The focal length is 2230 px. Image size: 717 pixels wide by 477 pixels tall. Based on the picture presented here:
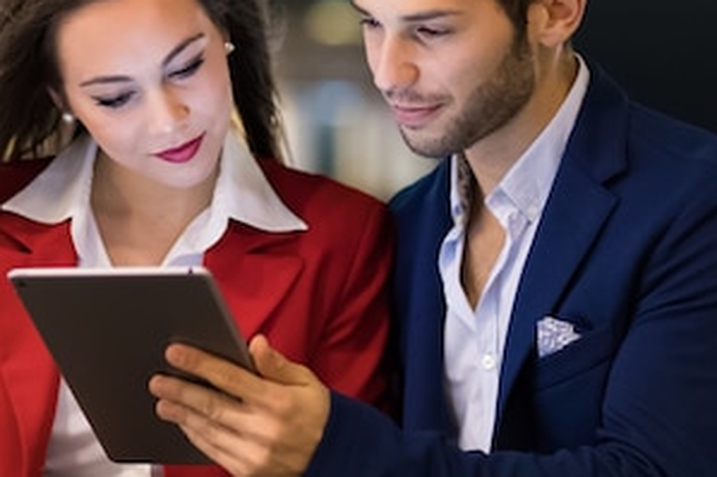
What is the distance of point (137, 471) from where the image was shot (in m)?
3.03

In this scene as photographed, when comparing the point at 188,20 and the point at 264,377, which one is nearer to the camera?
the point at 264,377

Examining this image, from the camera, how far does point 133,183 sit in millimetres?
3216

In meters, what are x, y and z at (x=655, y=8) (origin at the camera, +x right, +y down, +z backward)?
(5.45, -4.23, -41.26)

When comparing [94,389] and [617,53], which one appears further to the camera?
[617,53]

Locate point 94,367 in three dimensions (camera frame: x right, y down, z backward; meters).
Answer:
(-0.30, 0.15, -2.49)

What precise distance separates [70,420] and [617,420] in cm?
87

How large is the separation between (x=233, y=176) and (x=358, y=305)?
27 cm

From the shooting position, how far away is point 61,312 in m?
2.44

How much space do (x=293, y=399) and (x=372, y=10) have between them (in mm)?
564

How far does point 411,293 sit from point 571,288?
0.38 m

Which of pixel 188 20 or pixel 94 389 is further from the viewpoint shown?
pixel 188 20

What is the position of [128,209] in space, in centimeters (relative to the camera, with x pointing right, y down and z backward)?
(-33, -4, -323)

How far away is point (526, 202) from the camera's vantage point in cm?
274

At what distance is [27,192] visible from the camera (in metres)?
3.20

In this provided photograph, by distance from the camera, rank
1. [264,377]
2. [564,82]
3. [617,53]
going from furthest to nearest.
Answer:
[617,53] > [564,82] > [264,377]

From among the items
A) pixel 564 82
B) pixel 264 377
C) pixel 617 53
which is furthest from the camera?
pixel 617 53

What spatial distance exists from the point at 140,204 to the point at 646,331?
3.15 feet

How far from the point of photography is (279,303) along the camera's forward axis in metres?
3.02

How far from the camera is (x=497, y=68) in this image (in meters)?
2.67

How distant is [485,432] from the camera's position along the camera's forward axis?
8.91 feet

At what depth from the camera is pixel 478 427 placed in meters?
2.74

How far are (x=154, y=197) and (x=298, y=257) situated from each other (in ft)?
0.92
